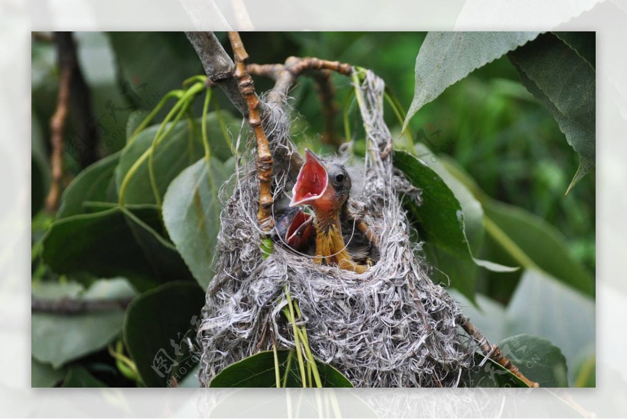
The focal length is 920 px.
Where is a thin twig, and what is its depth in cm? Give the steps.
Pixel: (257, 129)
Opposite edges: (236, 32), (270, 229)
Span in the image = √((270 - 236)² + (229 - 32)²) = 200 px
Actual span ≈ 6.6 cm
Depth = focal length · actual span / span in the image = 920 · 6.6 / 200 = 30.4 cm
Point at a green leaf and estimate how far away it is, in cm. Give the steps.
Pixel: (563, 92)
Opposite edges: (538, 37), (593, 166)
Span in the image = √((593 - 538)² + (166 - 37)²) = 140 px
Actual span ≈ 4.9 cm
Depth = focal length · actual span / span in the image = 920 · 4.9 / 140 = 32.2 cm
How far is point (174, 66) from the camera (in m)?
0.414
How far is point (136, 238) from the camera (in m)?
0.382
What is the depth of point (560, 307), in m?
0.458
